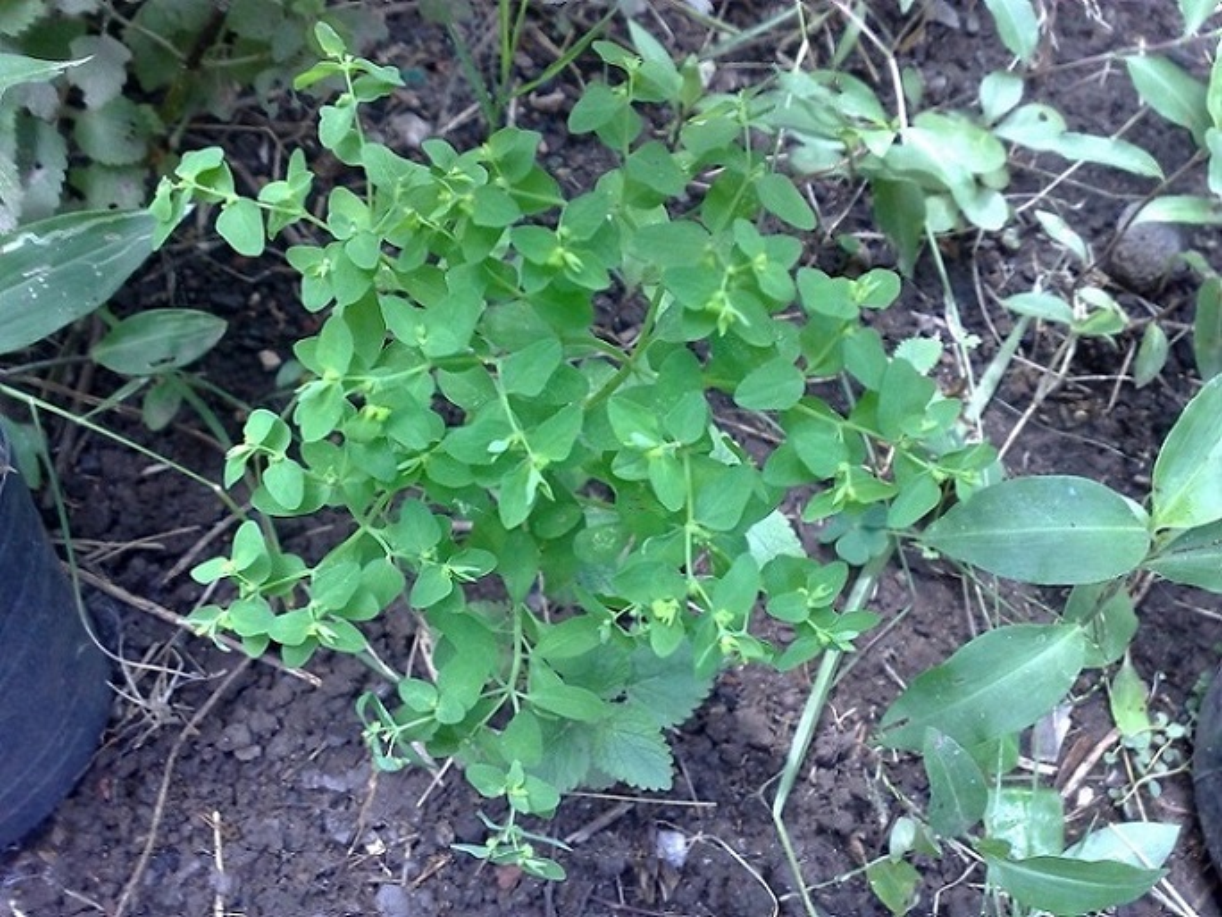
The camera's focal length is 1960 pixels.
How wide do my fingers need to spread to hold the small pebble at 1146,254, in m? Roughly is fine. Somewhere near 0.02 meters.
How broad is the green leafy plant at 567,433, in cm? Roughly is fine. Looks like 17 centimeters.
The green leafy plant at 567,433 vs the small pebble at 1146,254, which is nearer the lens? The green leafy plant.
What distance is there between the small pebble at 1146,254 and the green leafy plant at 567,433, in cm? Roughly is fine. I get 26 centimeters.
